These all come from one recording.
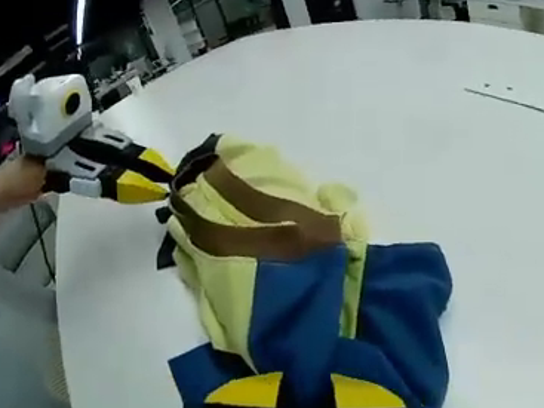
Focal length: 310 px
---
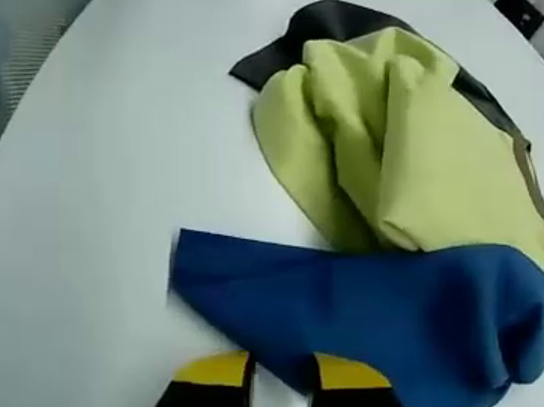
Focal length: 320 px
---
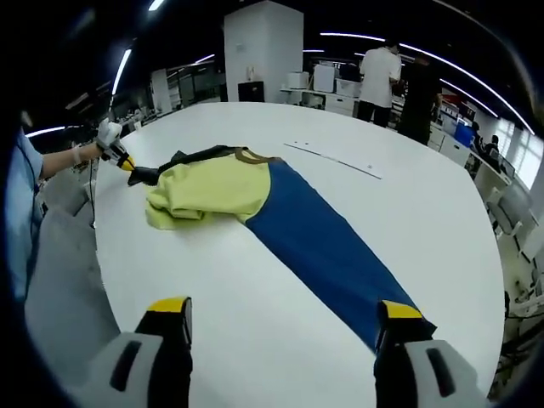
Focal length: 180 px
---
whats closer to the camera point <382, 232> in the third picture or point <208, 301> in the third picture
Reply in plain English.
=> Looking at point <382, 232> in the third picture and point <208, 301> in the third picture, what sits nearer the lens is point <208, 301> in the third picture.
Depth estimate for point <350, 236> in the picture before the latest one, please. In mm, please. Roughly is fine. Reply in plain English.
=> The image puts point <350, 236> in the picture before the latest one at a depth of 153 millimetres.
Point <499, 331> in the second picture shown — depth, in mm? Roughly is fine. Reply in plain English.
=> The camera is separated from point <499, 331> in the second picture shown by 121 millimetres.
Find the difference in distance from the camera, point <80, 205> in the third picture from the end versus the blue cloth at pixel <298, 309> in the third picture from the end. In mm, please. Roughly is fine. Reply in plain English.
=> The depth gap between the blue cloth at pixel <298, 309> in the third picture from the end and the farther point <80, 205> in the third picture from the end is 355 millimetres.
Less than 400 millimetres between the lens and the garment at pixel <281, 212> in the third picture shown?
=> Yes
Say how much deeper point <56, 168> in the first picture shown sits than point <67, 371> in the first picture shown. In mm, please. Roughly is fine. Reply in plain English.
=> The depth gap between point <67, 371> in the first picture shown and the farther point <56, 168> in the first picture shown is 48 millimetres.
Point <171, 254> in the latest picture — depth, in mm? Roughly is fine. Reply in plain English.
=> From where the picture was taken, point <171, 254> in the latest picture is about 234 millimetres away.
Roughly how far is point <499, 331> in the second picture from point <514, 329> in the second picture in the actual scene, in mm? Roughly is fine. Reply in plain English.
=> The segment joining point <499, 331> in the second picture and point <514, 329> in the second picture has a length of 15 millimetres.
